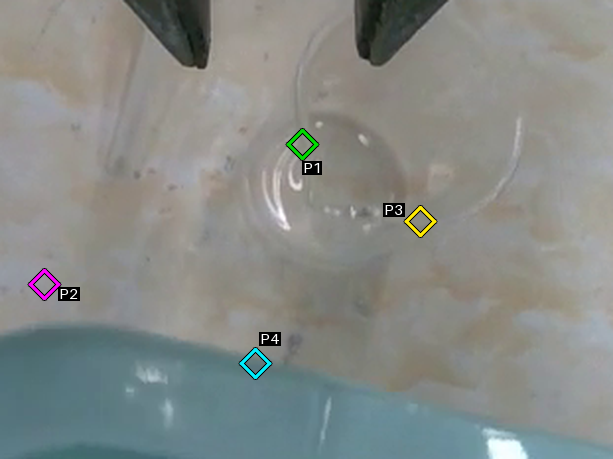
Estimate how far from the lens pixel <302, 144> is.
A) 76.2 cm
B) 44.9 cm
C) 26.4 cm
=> C) 26.4 cm
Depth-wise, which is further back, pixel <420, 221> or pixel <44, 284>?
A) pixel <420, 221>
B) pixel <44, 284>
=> A) pixel <420, 221>
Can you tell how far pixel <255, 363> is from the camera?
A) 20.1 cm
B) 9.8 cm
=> B) 9.8 cm
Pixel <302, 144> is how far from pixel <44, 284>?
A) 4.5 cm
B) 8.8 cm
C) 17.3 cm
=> B) 8.8 cm
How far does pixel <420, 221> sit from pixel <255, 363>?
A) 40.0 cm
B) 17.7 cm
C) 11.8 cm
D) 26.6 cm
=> B) 17.7 cm
